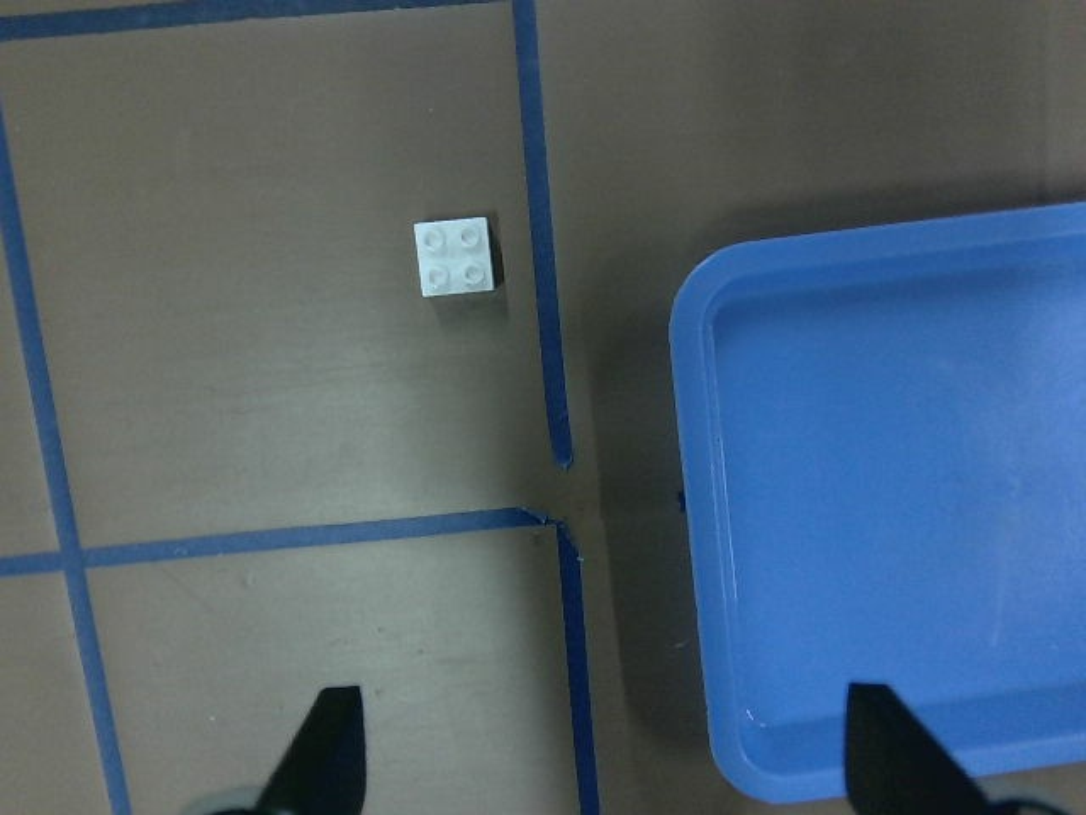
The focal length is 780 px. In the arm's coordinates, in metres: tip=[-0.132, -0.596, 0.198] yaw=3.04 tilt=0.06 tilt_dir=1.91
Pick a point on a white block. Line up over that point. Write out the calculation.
White block: pixel (453, 247)
Where the gripper would land: (563, 464)
Offset right in the picture ≈ -0.047 m
Offset up in the picture ≈ 0.100 m
Picture right, in the arm's axes = (cos(yaw), sin(yaw)) = (cos(3.04), sin(3.04)) = (-0.995, 0.101)
Picture up, in the arm's axes = (-sin(yaw), cos(yaw)) = (-0.101, -0.995)
Move = offset right × picture right + offset up × picture up = -0.047 × (-0.995, 0.101) + 0.100 × (-0.101, -0.995) = (0.037, -0.104) m
New position = tip + move = (-0.132, -0.596) + (0.037, -0.104) = (-0.095, -0.700) m
Length of the move = √(0.037² + (-0.104)²) = 0.110 m
Already lined up (within 0.02 m)? 0.110 ≥ 0.02, so no
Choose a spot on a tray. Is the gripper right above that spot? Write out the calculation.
Tray: pixel (879, 381)
Where the gripper would land: (563, 464)
Offset right in the picture ≈ 0.145 m
Offset up in the picture ≈ 0.038 m
Picture right, in the arm's axes = (cos(yaw), sin(yaw)) = (cos(3.04), sin(3.04)) = (-0.995, 0.101)
Picture up, in the arm's axes = (-sin(yaw), cos(yaw)) = (-0.101, -0.995)
Move = offset right × picture right + offset up × picture up = 0.145 × (-0.995, 0.101) + 0.038 × (-0.101, -0.995) = (-0.148, -0.023) m
New position = tip + move = (-0.132, -0.596) + (-0.148, -0.023) = (-0.280, -0.619) m
Length of the move = √((-0.148)² + (-0.023)²) = 0.150 m
Lined up (within 0.02 m)? 0.150 ≥ 0.02, so no
